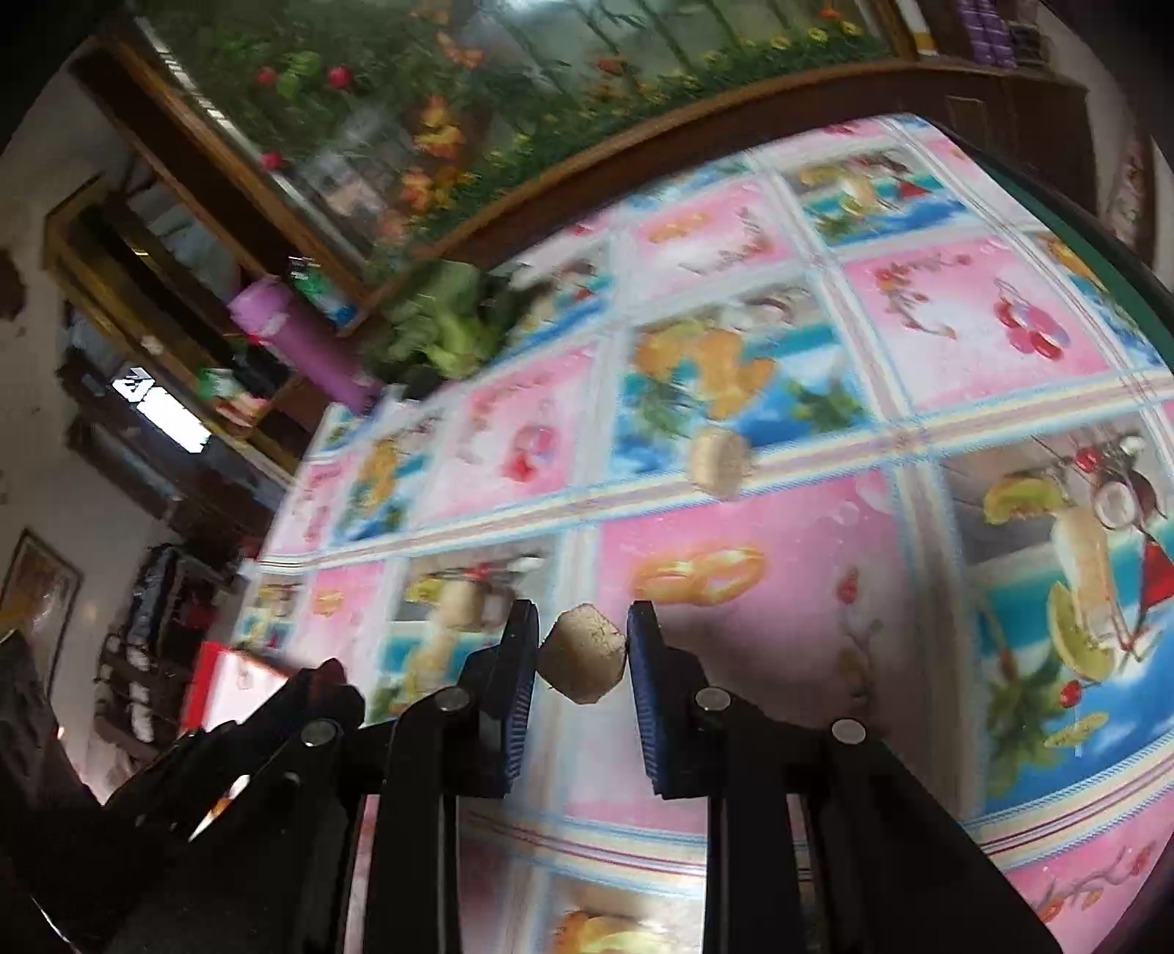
How far back from the lens is the pale grainy chunk located at (580, 657) (metres)? Answer: approx. 0.113 m
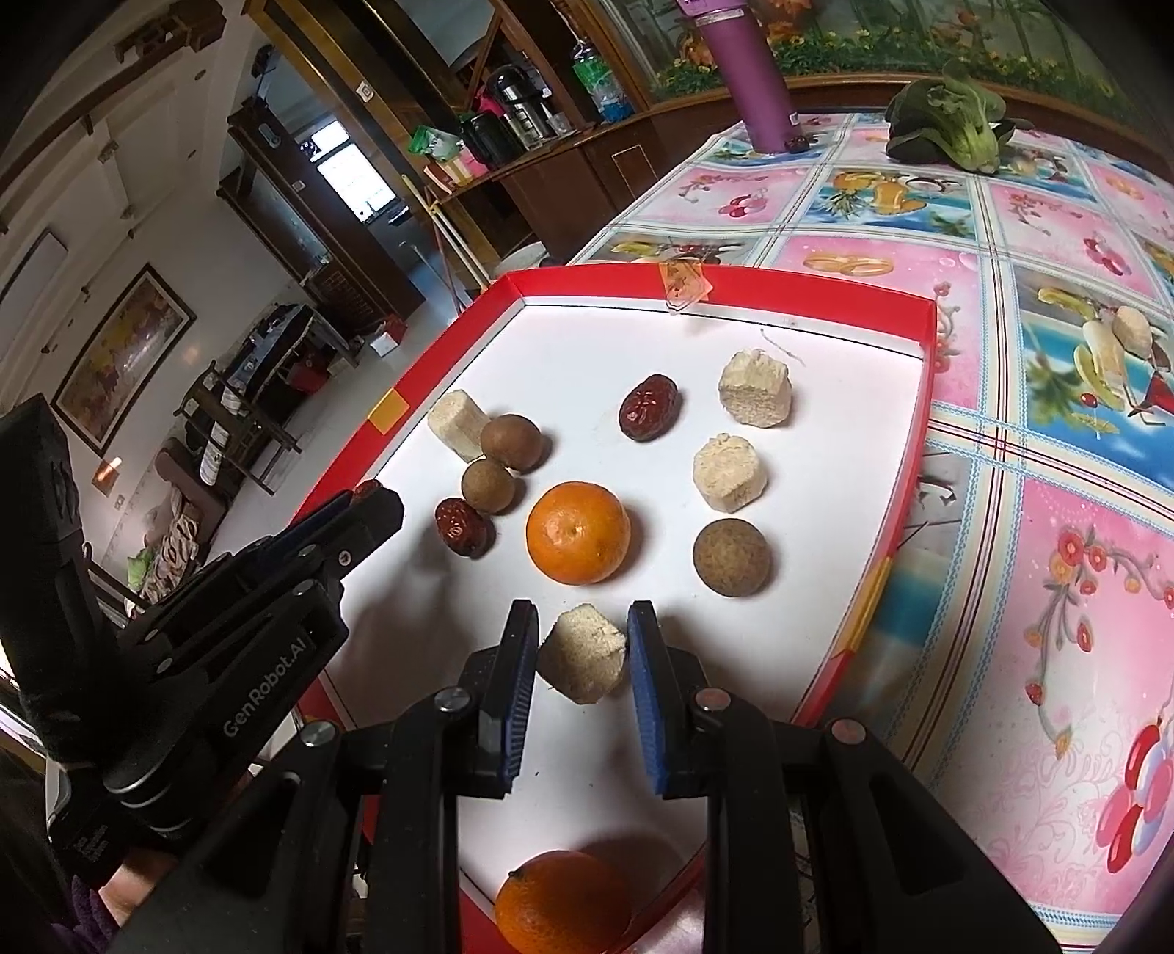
How far back from the lens is the smooth round brown fruit located at (731, 555) (metres)? Answer: approx. 0.116 m
